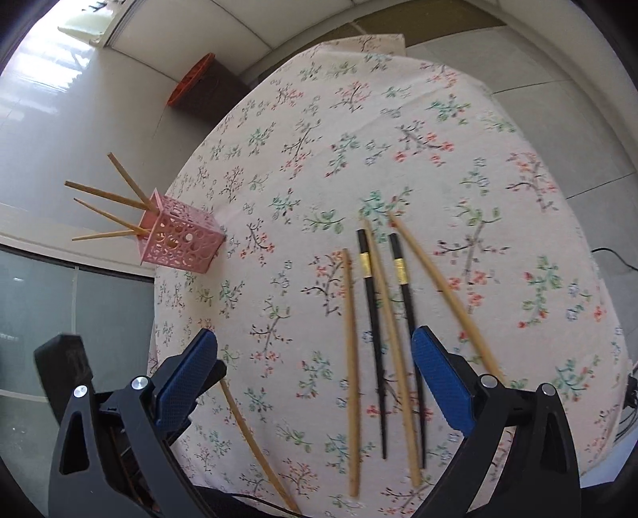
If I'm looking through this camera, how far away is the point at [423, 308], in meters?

Looks like 0.17 meters.

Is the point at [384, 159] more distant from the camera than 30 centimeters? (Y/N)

N.

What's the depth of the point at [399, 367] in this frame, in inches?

Maybe 6 inches.

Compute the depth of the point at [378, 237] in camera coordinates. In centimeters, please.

The camera is 20 centimeters from the point at [378, 237].

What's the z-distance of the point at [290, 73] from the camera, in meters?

It's 0.30 meters away.

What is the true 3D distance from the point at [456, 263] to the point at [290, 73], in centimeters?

I get 35 centimeters.

